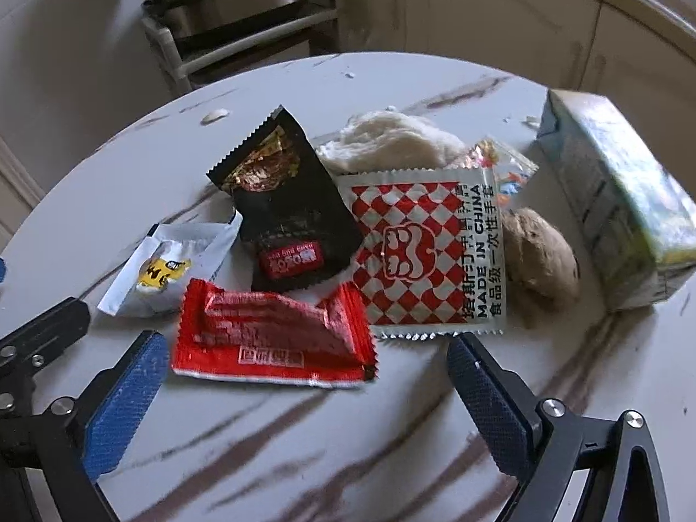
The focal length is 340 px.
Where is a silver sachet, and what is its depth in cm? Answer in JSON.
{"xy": [168, 270], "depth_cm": 15.6}
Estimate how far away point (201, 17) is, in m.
0.594
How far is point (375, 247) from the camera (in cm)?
13.8
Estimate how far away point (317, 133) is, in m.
0.202
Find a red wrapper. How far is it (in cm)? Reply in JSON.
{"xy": [272, 339], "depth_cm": 12.9}
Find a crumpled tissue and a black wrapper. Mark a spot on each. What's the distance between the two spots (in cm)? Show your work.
Crumpled tissue: at (385, 141), depth ≈ 14.5 cm
Black wrapper: at (289, 215), depth ≈ 15.1 cm
Gap in the image plane ≈ 5.5 cm
Depth gap = 15.1 - 14.5 = 0.6 cm
Total distance = sqrt(gap in the image plane^2 + depth gap^2) = sqrt(5.5^2 + 0.6^2) = 5.5 cm
